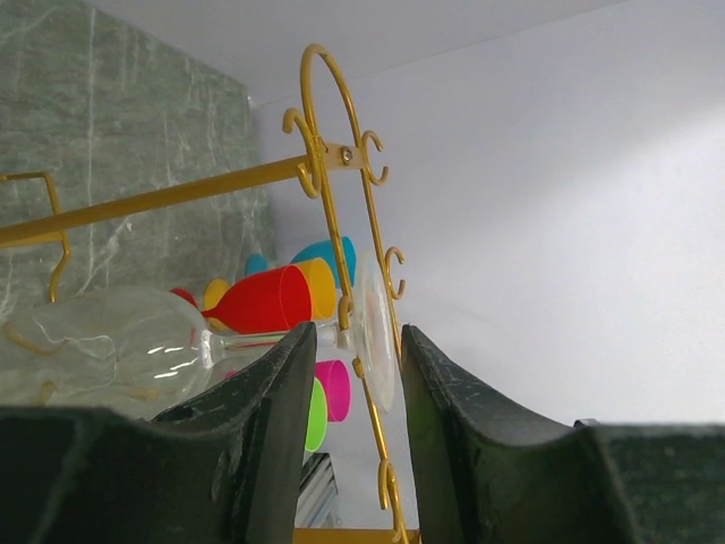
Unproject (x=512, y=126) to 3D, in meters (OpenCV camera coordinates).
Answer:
(0.253, -0.249, 0.738)

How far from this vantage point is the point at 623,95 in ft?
2.254

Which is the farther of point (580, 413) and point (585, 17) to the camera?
point (580, 413)

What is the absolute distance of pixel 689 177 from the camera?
681 mm

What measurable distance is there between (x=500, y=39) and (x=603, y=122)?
216 millimetres

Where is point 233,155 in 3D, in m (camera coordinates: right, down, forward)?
(-0.214, -0.200, 0.741)

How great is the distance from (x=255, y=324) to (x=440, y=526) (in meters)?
0.429

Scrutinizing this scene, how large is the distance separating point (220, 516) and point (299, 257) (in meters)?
0.651

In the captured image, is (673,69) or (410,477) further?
(410,477)

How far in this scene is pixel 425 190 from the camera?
2.596 ft

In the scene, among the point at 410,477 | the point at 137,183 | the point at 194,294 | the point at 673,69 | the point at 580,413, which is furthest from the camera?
the point at 410,477

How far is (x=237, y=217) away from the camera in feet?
2.381

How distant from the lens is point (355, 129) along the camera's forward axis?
26.1 centimetres

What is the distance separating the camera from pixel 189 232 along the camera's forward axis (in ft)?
1.988

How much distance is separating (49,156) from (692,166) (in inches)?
33.71

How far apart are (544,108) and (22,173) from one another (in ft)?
2.336

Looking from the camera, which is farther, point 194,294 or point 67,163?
point 194,294

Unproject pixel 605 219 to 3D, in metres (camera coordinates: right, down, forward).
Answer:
(0.400, -0.091, 0.720)

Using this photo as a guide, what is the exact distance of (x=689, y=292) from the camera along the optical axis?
2.319ft

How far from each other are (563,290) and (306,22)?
1.914 feet

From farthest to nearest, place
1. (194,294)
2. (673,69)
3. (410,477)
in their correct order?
1. (410,477)
2. (673,69)
3. (194,294)

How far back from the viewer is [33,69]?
42.3 cm

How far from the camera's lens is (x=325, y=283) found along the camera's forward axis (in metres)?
0.621
